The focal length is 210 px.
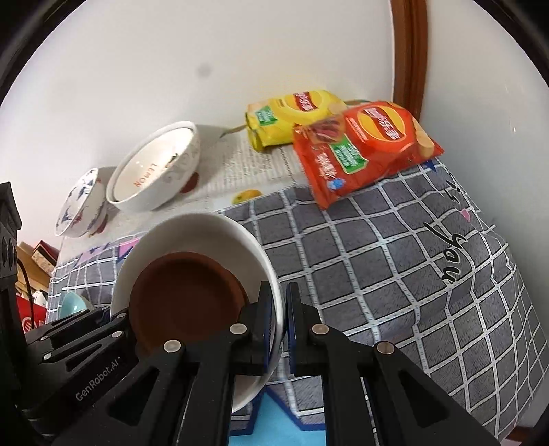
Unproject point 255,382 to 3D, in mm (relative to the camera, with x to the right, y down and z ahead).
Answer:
(-10, 67, 78)

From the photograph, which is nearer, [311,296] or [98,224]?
[311,296]

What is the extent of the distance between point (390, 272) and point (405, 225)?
6.3cm

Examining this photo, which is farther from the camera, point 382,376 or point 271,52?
point 271,52

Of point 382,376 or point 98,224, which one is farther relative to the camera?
point 98,224

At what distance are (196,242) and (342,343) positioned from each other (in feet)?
0.367

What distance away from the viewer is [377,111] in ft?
0.724

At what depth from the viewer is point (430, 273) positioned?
16.8 cm

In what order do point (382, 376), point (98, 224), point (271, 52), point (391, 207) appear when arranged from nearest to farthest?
point (382, 376)
point (391, 207)
point (271, 52)
point (98, 224)

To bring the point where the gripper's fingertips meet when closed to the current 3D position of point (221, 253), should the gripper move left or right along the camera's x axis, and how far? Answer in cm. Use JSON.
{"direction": "left", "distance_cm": 3.8}

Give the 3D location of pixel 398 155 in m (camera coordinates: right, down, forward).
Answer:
(0.141, -0.092, 0.209)

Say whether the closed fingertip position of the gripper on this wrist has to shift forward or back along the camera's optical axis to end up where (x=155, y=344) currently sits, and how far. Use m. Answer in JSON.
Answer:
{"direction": "back", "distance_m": 0.033}

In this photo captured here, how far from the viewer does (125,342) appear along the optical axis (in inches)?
3.14

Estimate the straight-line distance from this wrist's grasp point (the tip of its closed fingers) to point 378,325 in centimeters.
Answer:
9.6

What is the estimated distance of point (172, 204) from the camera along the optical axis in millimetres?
305

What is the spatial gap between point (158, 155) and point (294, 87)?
0.303m

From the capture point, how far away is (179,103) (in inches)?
12.46

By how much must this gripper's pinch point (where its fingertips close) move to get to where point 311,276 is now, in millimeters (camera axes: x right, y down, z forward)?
(31, 6, 78)

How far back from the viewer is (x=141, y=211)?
11.15 inches

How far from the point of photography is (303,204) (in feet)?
0.802

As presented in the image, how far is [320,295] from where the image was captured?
196 millimetres

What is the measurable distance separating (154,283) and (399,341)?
7.91 inches

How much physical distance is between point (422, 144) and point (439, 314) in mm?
204

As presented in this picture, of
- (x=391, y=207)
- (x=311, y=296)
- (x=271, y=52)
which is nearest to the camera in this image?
(x=311, y=296)

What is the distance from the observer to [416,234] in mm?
199

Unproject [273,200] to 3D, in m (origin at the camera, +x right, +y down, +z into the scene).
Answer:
(-0.007, -0.041, 0.255)

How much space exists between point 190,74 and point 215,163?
0.185 meters
